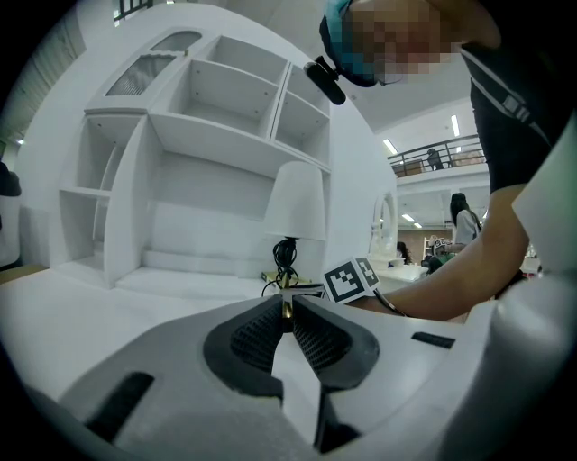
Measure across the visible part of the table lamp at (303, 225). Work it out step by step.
Actual size ≈ 12.5 cm
Endpoints: (264, 225), (325, 225)
Size in the image = 325 - 264 = 61 px
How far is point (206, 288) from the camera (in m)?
0.385
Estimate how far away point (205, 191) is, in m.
0.517
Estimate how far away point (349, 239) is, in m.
0.963
